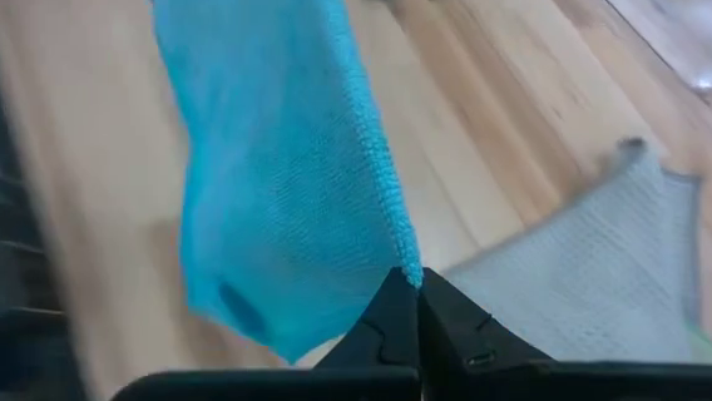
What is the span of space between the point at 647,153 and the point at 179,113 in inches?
15.64

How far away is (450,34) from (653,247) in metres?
0.258

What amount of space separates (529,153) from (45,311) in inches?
14.34

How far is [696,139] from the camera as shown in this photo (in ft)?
1.233

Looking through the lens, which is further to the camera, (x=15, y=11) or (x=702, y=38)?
(x=702, y=38)

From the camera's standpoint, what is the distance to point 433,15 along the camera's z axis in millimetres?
395

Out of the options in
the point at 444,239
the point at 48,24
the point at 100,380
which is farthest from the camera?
the point at 48,24

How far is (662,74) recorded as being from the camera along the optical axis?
1.318ft

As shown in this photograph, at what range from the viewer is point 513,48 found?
39.1 cm

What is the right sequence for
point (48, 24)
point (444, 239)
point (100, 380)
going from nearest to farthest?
1. point (100, 380)
2. point (444, 239)
3. point (48, 24)

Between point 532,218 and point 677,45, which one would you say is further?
point 677,45

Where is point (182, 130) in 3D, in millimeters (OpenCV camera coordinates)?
(-135, -54, 322)

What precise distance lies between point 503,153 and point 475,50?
11.0cm

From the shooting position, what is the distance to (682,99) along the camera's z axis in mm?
392

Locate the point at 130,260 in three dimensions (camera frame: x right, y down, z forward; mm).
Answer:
(-154, 41, 282)

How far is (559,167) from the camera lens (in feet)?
1.139

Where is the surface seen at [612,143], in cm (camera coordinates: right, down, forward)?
(23.5, -5.2, 36.3)

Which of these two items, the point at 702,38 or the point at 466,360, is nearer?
the point at 466,360

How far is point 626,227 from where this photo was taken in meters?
0.327

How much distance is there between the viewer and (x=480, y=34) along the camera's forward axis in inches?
15.46

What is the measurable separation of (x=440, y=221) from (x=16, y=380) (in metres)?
0.295

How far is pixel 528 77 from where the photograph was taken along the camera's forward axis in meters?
0.380

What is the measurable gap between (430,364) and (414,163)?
0.262 metres
